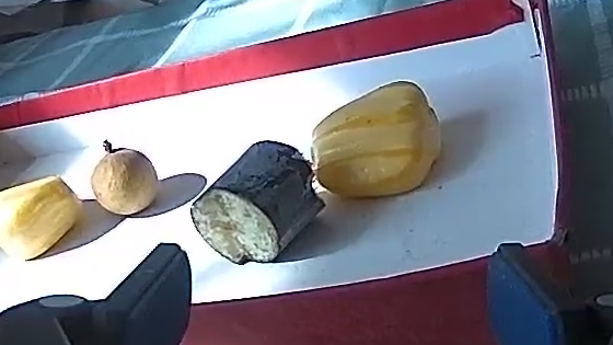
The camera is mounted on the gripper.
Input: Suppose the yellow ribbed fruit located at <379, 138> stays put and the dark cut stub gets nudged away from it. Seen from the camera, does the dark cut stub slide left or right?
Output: left
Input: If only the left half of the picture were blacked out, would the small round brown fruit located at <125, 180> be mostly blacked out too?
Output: yes
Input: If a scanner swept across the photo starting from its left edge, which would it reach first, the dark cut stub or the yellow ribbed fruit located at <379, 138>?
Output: the dark cut stub
